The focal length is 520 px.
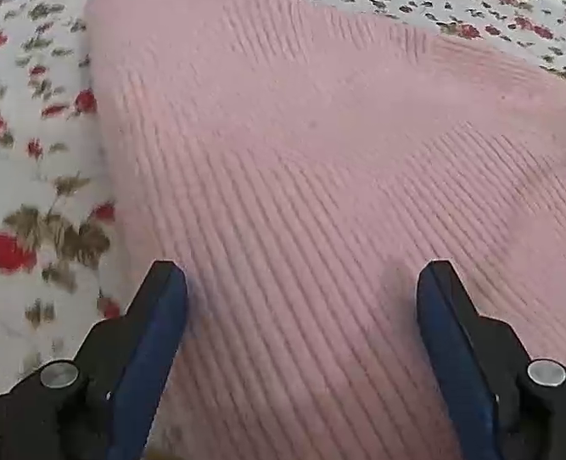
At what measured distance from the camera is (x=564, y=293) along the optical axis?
0.436 feet

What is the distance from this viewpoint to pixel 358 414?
10.6 centimetres

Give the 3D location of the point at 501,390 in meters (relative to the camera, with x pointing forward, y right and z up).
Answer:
(0.076, 0.034, -0.027)

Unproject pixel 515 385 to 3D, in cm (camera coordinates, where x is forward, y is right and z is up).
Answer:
(7.7, 3.7, -2.7)

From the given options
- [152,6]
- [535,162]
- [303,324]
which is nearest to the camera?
[303,324]

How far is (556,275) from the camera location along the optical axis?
137 mm

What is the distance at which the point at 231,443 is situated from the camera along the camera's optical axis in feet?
0.354

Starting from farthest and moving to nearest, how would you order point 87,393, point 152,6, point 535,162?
point 152,6, point 535,162, point 87,393

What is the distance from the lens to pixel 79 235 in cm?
17.2

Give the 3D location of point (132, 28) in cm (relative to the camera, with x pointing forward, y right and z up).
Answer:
(19.3, -6.1, 7.9)

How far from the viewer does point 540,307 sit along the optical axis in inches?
5.06

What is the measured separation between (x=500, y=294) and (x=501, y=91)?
0.362 ft

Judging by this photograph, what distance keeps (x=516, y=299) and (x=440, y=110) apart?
83 mm

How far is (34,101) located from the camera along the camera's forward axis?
207 mm

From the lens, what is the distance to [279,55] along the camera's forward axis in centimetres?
19.2

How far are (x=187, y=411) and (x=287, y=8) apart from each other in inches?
6.79

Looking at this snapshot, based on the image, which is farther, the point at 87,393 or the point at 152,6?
the point at 152,6

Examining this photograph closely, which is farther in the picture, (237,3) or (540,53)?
(540,53)

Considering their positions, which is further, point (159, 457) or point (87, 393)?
point (159, 457)

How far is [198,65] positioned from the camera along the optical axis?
7.12 inches

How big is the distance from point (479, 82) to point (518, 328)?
0.122 metres

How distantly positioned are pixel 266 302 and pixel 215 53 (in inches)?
4.23

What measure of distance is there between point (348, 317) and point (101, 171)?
0.395 ft
